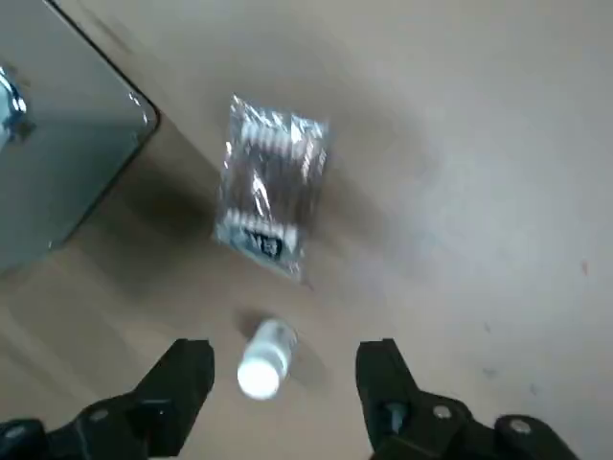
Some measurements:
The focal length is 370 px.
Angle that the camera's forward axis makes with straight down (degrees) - 16 degrees
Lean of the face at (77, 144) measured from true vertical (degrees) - 0 degrees
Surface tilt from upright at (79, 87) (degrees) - 1 degree
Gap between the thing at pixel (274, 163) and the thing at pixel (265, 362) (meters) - 0.04 m
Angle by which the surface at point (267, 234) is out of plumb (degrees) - 85 degrees
